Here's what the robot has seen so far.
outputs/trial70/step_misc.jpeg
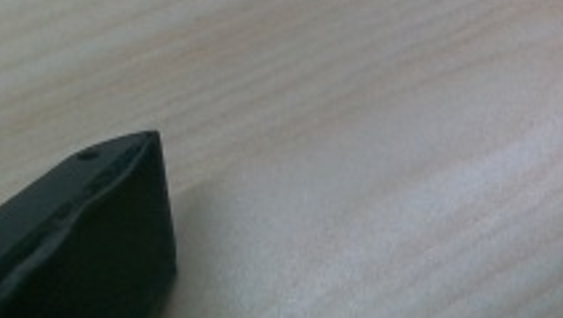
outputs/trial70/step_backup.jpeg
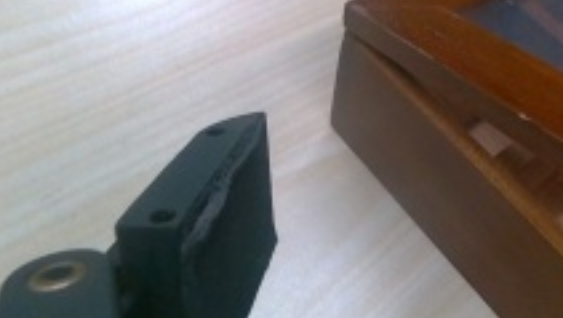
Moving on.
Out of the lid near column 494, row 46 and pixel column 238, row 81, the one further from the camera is pixel column 238, row 81.
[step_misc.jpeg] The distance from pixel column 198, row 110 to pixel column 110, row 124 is 1.7 cm.
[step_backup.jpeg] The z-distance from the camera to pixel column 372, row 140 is 20.4 cm.
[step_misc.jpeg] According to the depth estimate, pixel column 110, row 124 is 11.8 cm from the camera.
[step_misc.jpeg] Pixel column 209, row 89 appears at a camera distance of 11.7 cm.
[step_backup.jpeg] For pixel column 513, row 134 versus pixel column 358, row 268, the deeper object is pixel column 358, row 268.
